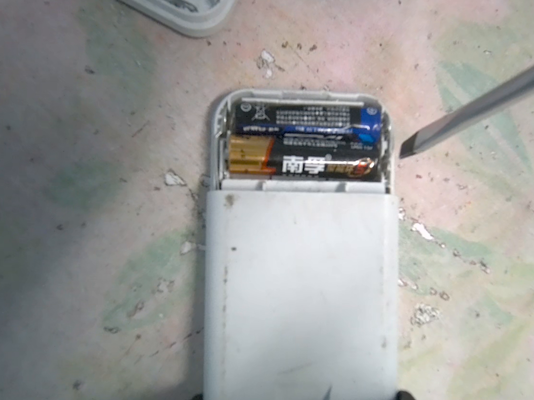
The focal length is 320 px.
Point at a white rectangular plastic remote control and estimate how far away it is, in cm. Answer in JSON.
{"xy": [299, 295], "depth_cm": 8.6}
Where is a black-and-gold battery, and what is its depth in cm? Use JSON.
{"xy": [299, 160], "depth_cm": 9.2}
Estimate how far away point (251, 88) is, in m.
0.098
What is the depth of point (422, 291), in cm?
11.3
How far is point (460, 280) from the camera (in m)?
0.116
